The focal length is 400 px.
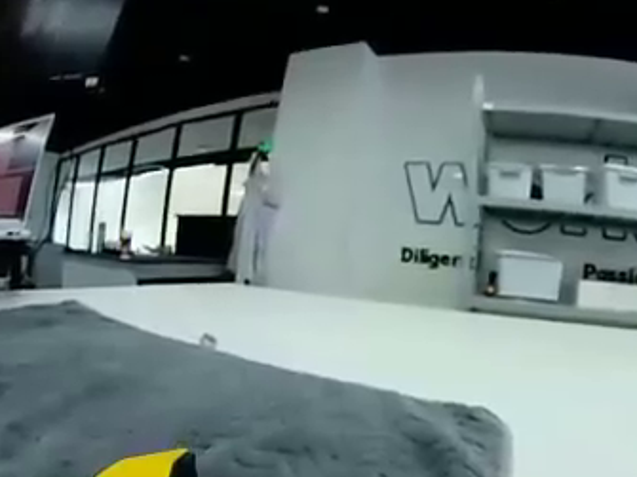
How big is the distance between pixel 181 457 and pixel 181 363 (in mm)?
301

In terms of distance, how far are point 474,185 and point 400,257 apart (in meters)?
0.95

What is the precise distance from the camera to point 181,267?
2834 millimetres

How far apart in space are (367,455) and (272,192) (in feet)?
10.30

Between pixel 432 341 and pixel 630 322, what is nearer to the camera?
pixel 432 341

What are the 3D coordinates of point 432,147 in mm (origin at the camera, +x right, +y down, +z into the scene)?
(818, -688, 2852)

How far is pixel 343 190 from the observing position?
10.009 feet

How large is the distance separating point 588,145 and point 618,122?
1.729ft

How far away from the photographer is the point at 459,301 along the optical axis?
2.63 metres

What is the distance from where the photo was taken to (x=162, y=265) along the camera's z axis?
8.832ft

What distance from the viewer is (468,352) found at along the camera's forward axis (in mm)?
549

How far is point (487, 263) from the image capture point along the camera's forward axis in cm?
257.9

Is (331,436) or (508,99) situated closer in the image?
(331,436)

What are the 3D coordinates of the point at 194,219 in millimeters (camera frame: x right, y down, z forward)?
(-1476, -245, 4635)

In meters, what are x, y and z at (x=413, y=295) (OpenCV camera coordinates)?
(0.683, 0.412, 2.831)

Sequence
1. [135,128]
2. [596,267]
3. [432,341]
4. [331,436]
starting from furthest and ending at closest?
[135,128], [596,267], [432,341], [331,436]

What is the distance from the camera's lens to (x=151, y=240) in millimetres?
5110

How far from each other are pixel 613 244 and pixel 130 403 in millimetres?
2816

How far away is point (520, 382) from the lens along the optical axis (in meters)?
0.39

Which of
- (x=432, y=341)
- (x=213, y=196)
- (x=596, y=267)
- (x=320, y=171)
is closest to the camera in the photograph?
(x=432, y=341)

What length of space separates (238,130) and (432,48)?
242.8cm

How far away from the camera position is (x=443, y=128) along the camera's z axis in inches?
111.27

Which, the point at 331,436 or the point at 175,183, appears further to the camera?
the point at 175,183
